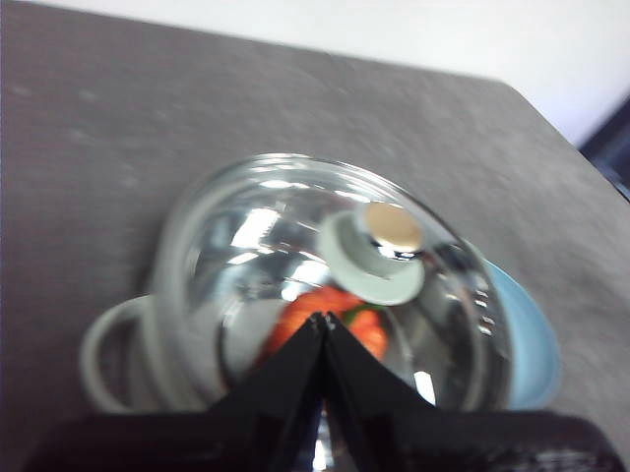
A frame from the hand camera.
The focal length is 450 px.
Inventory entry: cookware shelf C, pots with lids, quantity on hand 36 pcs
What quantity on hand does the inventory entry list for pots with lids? 36 pcs
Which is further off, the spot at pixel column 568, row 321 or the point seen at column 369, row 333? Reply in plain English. That would be the spot at pixel column 568, row 321.
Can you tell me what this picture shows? It shows a shiny pot with a clear, knobbed lid and something orange visible inside, seen from just above a dark gripper.
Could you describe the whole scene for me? A shiny round pot with a pale side handle sits on a dark grey surface, with a clear lid that has a pale knob with a tan top. Something orange with a bit of green shows through the lid, and part of a blue dish-like object peeks out on the right. Dark gripper fingers reach in from the bottom of the view.
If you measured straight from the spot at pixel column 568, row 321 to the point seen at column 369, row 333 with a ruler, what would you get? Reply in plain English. 15.5 inches or so.
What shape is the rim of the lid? The rim is round.
